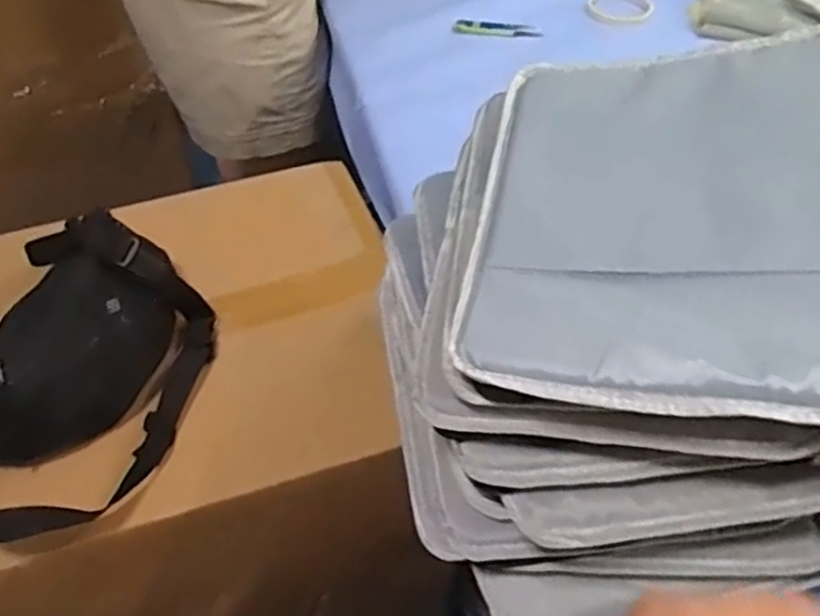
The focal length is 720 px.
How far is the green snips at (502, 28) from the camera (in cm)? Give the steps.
Opposite edges: (453, 25), (542, 33)
Physical size ≈ 12.6 cm
Size in the image = √((542 - 453)² + (33 - 25)²) = 89 px
Distance = focal length · physical size / size in the image = 720 · 12.6 / 89 = 101.9 cm
